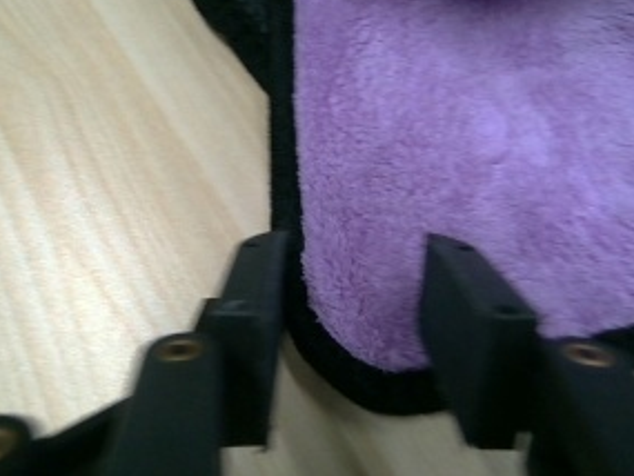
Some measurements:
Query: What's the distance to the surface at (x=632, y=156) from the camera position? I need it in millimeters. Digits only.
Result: 117
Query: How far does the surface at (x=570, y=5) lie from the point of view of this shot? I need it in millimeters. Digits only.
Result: 139
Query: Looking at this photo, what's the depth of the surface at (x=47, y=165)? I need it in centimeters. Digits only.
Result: 12.3
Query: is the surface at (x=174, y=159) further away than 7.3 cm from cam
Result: yes
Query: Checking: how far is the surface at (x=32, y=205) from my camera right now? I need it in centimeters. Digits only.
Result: 11.8
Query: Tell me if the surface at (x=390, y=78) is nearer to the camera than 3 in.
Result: no
